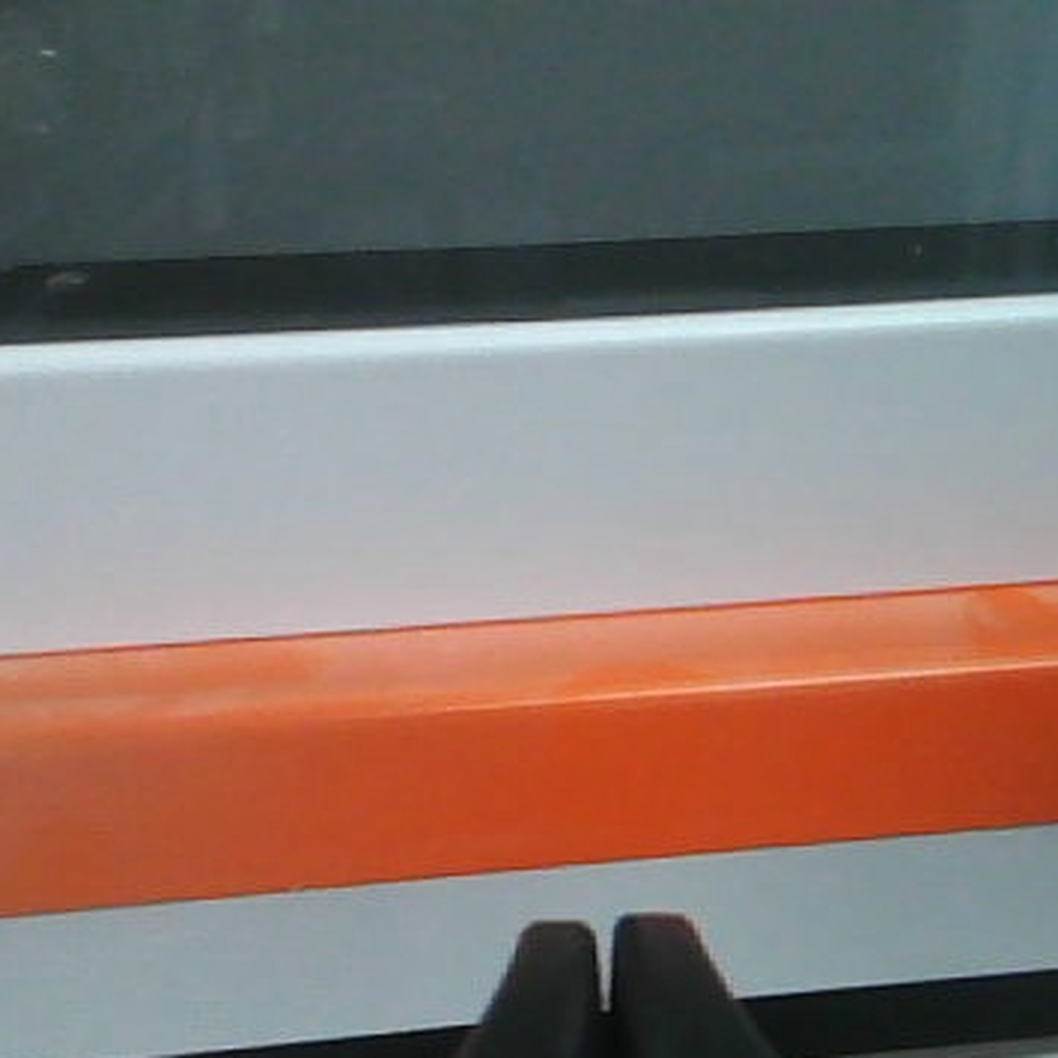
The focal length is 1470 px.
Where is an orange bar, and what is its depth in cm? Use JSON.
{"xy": [642, 749], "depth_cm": 17.0}
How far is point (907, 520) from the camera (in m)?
0.185
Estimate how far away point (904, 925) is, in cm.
20.4
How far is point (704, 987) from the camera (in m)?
0.102
